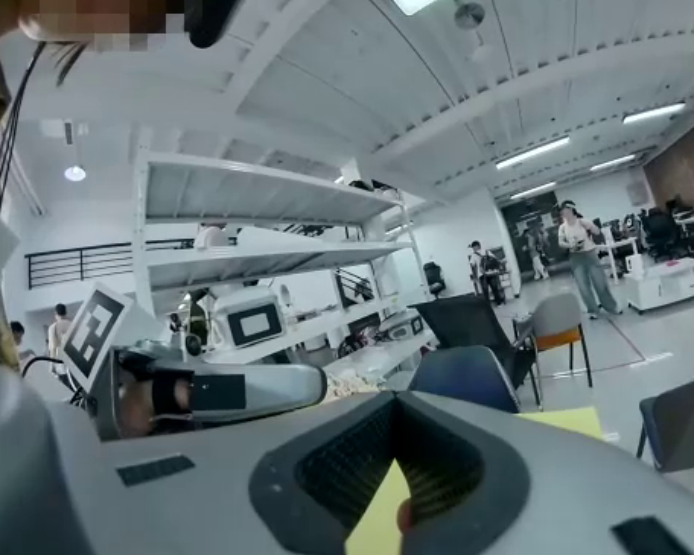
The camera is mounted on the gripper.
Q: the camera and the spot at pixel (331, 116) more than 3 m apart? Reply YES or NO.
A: NO.
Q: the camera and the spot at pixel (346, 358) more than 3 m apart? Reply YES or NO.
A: NO.
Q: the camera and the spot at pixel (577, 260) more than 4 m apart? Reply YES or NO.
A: NO.
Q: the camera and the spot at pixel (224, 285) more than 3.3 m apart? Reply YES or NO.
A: NO.
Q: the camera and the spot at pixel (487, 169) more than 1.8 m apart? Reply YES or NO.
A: YES.
